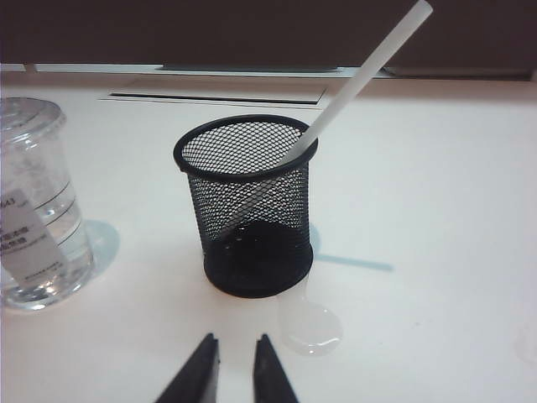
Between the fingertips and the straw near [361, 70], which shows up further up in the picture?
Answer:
the straw near [361, 70]
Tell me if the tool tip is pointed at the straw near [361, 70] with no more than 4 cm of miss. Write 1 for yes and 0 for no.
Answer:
0
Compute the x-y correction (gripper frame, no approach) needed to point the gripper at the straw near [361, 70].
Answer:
right by 4.8 cm and up by 3.9 cm
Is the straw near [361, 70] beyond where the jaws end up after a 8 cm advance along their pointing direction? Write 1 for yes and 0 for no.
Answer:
1
